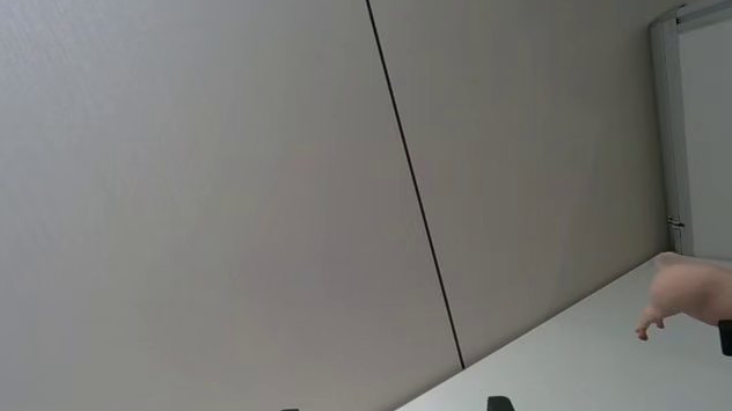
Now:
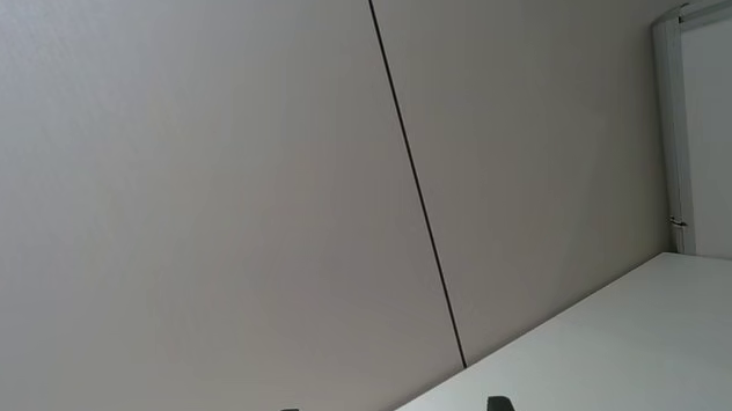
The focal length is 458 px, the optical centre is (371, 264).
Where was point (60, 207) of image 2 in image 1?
[60, 210]
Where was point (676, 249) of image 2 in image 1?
[675, 249]
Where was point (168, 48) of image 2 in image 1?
[167, 50]
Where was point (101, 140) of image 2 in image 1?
[100, 143]
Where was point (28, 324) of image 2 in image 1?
[28, 327]
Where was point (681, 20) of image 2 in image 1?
[679, 21]
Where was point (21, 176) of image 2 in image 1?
[21, 179]
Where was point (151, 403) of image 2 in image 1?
[151, 405]
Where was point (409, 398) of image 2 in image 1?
[408, 399]
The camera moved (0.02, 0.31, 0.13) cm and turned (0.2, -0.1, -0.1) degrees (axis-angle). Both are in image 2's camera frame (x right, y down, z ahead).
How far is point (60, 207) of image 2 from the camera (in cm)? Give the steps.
In image 1: (60, 210)
Lens distortion: small
Without the rotation = (60, 210) rotated by (-0.2, 0.1, 0.1) degrees = (61, 211)
Disparity in y = 211 − 207 = 4 px, too small to triangulate
Estimated depth ≈ 39.5 cm
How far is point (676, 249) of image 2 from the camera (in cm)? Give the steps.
In image 1: (675, 249)
Lens distortion: small
Without the rotation = (675, 249) rotated by (-0.2, 0.1, 0.1) degrees = (676, 251)
Disparity in y = 251 − 249 = 2 px, too small to triangulate
Estimated depth ≈ 74.2 cm
